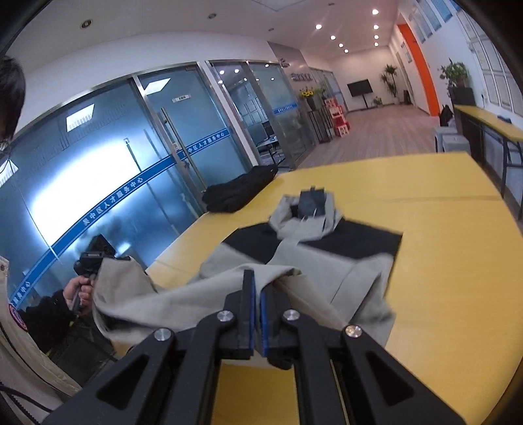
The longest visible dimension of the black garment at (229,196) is 0.397 meters.
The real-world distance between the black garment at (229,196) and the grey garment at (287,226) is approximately 0.440 meters.
